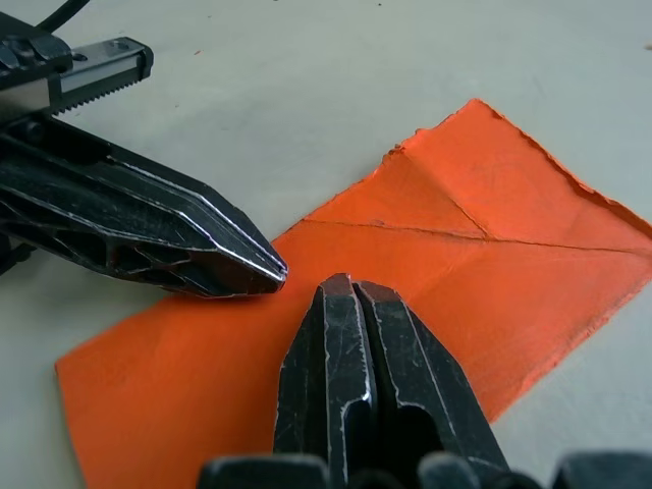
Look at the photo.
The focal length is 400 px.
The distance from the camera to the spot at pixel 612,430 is 3.4 inches.
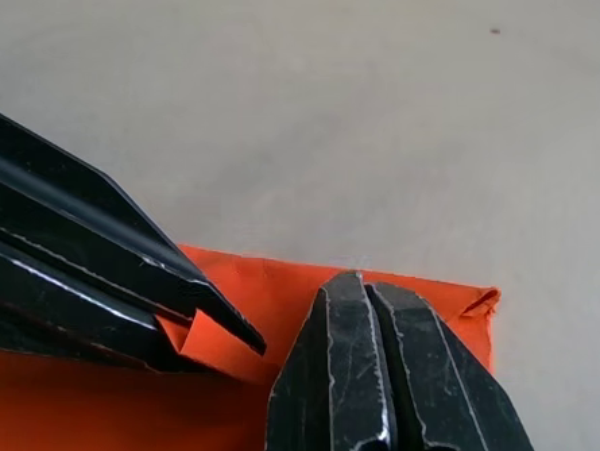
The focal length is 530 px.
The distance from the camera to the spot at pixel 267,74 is 6.6 inches.
